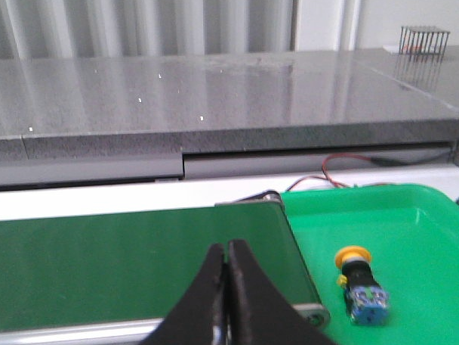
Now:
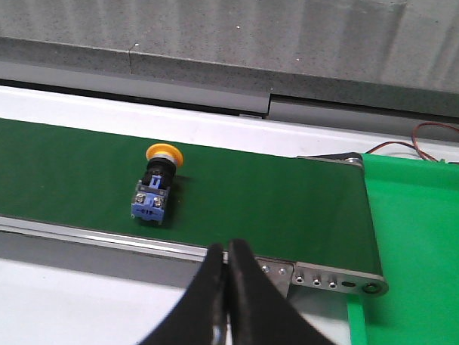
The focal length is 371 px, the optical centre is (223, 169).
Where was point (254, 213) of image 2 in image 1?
[174, 271]
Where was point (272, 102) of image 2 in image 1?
[186, 162]
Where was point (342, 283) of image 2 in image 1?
hidden
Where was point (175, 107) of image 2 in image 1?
[84, 187]
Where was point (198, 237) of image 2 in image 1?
[110, 313]
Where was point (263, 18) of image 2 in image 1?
[164, 90]
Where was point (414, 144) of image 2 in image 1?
[326, 176]
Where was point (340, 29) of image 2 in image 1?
[238, 90]
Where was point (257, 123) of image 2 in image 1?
[174, 184]
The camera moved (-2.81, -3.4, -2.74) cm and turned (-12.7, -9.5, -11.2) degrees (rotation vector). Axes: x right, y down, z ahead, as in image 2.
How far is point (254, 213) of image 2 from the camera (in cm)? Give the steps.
Same point in image 1: (174, 271)
Lens distortion: small
Without the rotation = (174, 271) rotated by (12.7, 9.5, 11.2) degrees = (226, 181)
Disparity in y = 181 - 213 = -32 px
Pixels from centre = 181 - 169 = 12 px
Depth = (focal length * move down - pixels from centre * move ahead) / disparity = (371 * (-3.4) - 12 * (-2.74)) / (-32) = (-1261.4 - (-32.88)) / (-32) = -1228.52 / (-32) = 38.4 cm
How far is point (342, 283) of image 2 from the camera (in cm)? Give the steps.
Same point in image 1: hidden, so can't triangulate
Estimated depth: about 33.9 cm
